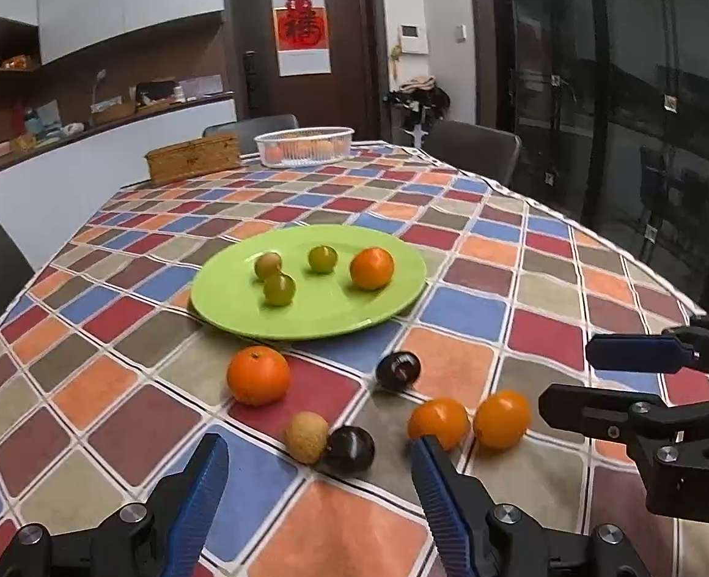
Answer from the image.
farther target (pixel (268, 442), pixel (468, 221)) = pixel (468, 221)
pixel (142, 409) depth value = 22 centimeters
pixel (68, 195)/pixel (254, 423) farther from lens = pixel (68, 195)
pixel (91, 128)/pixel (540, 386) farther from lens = pixel (91, 128)
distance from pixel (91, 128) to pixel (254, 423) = 224 centimeters
